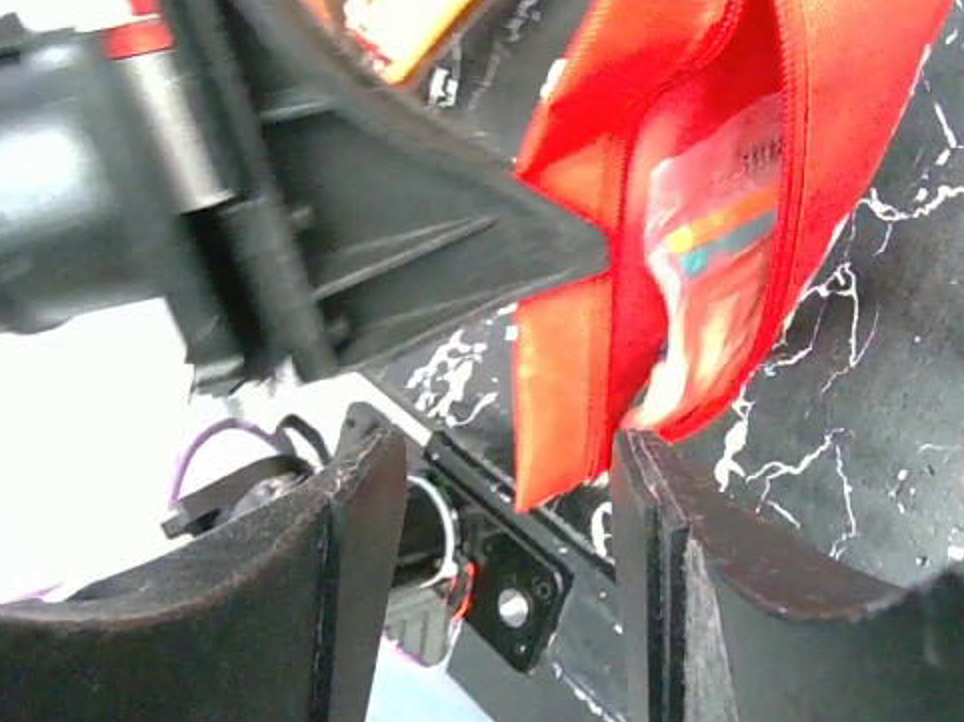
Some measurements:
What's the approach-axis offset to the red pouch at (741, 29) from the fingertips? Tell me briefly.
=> I'd say 7.7 cm.
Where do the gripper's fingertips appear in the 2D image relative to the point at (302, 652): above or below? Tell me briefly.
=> In the 2D image, the gripper's fingertips are above the point at (302, 652).
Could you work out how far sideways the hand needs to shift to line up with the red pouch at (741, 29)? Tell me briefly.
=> Looks like 5.0 cm to the right.
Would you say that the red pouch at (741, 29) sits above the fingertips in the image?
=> Yes.
